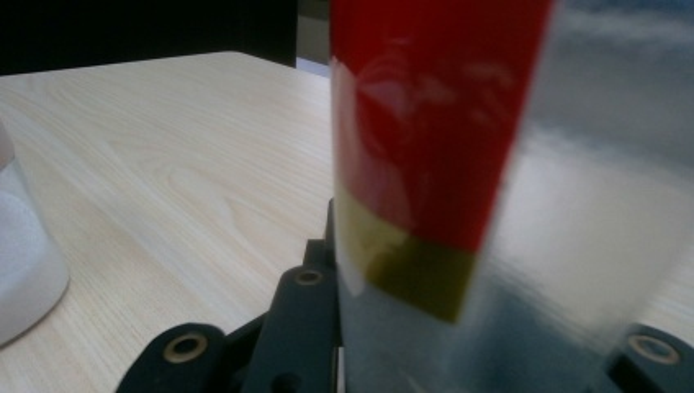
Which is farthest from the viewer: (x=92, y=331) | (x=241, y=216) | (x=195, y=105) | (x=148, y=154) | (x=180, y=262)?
(x=195, y=105)

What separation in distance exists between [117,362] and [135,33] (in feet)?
3.109

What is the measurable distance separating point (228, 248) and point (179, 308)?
0.050 metres

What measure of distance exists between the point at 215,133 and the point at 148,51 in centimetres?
72.0

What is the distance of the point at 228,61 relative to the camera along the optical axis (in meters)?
0.609

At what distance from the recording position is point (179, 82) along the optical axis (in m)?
0.498

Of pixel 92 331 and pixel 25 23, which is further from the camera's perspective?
pixel 25 23

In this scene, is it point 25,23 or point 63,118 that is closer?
point 63,118

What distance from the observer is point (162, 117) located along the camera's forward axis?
39.5 cm

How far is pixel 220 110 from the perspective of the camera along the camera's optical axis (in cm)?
42.5

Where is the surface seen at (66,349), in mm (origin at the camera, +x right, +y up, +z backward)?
(-127, -69, -160)

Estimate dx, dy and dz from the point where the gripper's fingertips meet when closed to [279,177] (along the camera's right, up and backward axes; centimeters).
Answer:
(-6.6, 2.2, -18.9)

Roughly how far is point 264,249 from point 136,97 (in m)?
0.337

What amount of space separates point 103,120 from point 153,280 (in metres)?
0.269

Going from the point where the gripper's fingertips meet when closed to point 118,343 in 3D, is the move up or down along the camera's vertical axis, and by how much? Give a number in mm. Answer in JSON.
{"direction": "down", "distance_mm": 62}

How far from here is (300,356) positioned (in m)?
0.056

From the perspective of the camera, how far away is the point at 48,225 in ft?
0.761

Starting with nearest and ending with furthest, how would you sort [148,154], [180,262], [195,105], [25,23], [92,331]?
[92,331]
[180,262]
[148,154]
[195,105]
[25,23]

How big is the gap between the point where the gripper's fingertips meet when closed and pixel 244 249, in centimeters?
13.7

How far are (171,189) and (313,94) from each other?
10.96 inches

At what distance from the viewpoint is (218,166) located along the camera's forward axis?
313 mm

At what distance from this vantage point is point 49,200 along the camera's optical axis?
0.255 m

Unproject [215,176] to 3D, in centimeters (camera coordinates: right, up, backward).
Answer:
(-11.0, 1.7, -29.8)

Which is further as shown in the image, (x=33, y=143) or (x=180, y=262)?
(x=33, y=143)

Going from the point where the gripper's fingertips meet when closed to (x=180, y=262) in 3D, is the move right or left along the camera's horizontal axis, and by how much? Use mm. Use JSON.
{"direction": "left", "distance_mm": 107}

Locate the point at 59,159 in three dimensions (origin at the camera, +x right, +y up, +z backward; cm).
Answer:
(-24.7, 3.2, -30.5)

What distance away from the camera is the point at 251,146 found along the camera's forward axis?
0.348m
